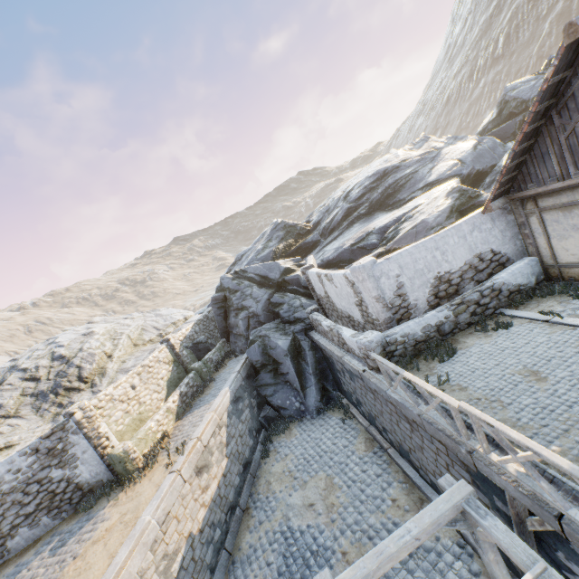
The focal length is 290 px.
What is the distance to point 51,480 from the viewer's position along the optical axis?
33.2 feet

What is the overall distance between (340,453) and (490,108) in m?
92.8

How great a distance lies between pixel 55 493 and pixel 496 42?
114 m

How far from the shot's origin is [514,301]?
8.79 meters

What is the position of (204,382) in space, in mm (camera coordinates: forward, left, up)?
(15898, 4645, -5092)

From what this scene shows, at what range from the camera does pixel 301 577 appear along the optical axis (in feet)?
26.1

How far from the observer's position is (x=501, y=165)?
17.6 metres

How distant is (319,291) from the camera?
46.6 feet

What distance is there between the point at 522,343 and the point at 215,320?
18.2 metres

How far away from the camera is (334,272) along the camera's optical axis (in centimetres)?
1132

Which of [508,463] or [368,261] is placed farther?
[368,261]

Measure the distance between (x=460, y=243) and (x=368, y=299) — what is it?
10.9 feet

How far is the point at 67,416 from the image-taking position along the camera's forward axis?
10.4m

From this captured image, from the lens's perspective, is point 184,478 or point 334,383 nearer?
point 184,478

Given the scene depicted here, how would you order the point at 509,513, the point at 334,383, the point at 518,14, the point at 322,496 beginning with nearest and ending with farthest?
1. the point at 509,513
2. the point at 322,496
3. the point at 334,383
4. the point at 518,14

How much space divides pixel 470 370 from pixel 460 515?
3.27 meters

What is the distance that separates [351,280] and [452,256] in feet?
10.5

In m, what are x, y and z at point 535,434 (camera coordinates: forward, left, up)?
(5.11, -4.33, -2.56)

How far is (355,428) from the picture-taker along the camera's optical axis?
12156 millimetres

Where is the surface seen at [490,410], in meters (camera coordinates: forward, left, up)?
(5.97, -4.15, -2.49)

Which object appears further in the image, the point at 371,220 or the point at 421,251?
the point at 371,220

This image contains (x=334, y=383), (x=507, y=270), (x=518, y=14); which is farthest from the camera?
(x=518, y=14)

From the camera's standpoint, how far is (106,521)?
891 cm
